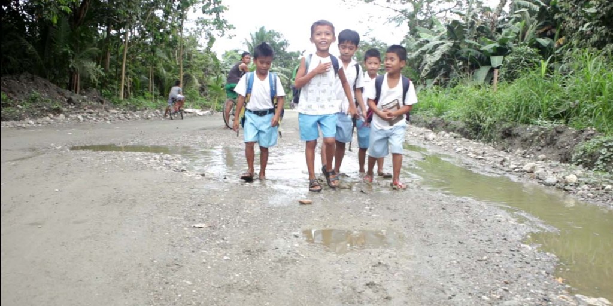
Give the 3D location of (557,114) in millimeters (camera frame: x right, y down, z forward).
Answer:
(4324, -666, 8562)

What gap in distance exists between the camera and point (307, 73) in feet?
16.1

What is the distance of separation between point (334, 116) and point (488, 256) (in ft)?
7.36

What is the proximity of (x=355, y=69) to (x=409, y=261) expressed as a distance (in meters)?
2.72

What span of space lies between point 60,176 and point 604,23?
1052cm

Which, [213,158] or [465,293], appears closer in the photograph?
[465,293]

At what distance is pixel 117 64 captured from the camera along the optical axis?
1752cm

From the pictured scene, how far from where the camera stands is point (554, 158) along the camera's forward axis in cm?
729

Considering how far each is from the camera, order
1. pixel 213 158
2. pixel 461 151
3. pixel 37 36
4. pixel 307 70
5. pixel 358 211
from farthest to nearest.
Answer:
pixel 37 36
pixel 461 151
pixel 213 158
pixel 307 70
pixel 358 211

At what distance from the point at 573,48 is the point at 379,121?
939 centimetres

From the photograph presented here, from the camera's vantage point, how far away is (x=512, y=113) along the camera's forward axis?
9.39 meters

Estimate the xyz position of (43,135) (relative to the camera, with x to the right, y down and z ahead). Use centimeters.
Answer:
(-455, -30, 860)

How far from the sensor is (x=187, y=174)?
17.6 feet

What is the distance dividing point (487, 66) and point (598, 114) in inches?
386

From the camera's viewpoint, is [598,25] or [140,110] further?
[140,110]

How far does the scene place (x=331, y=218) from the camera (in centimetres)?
393

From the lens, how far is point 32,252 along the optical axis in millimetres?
2854

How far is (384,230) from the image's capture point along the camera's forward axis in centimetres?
366

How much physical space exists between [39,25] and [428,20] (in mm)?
21813

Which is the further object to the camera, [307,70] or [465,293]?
[307,70]

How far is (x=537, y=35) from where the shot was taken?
54.4 feet

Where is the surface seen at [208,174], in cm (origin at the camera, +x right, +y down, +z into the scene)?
(-111, 24, 559)

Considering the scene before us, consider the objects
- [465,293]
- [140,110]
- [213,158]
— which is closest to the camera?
[465,293]
